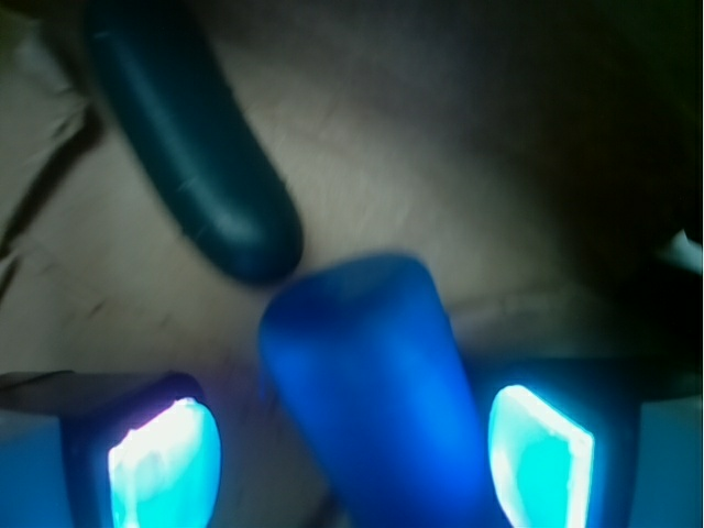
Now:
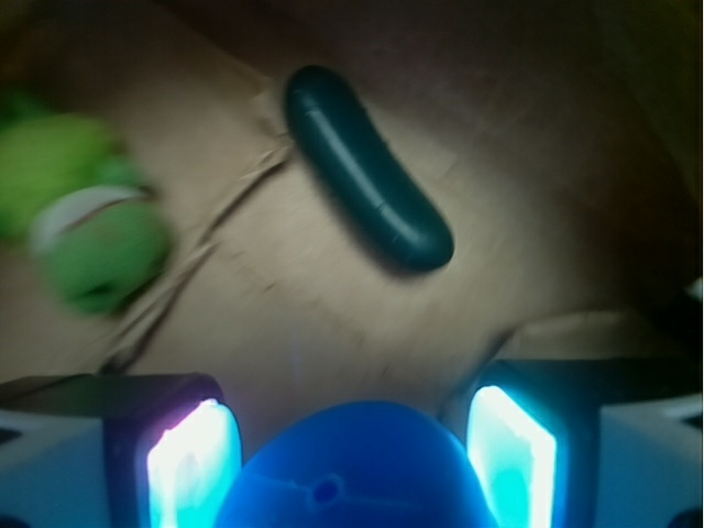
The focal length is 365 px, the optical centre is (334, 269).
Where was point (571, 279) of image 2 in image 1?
[505, 251]
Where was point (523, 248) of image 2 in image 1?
[437, 216]
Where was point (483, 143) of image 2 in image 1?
[365, 75]
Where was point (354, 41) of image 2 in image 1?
out of view
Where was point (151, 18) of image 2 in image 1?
out of view
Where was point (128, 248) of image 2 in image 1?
out of view
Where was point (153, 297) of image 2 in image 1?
out of view
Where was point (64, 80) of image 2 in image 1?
out of view
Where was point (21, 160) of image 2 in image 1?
out of view
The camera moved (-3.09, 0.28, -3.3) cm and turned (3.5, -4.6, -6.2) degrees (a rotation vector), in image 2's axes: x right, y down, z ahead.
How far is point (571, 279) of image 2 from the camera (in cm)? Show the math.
Same point in image 1: (505, 251)
Lens distortion: too large to triangulate
Depth ≈ 12.6 cm
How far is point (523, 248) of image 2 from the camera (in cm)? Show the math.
Same point in image 1: (437, 216)
Lens distortion: small
Without the rotation = (437, 216) rotated by (-3.5, 4.6, 6.2) degrees = (473, 251)
Shift in x = 473 - 523 = -50 px
Pixels from centre = 473 - 334 = 139 px
Depth = (focal length * move right - pixels from centre * move ahead) / shift = (365 * (-3.09) - 139 * (-3.3)) / (-50) = (-1127.85 - (-458.7)) / (-50) = -669.15 / (-50) = 13.4 cm
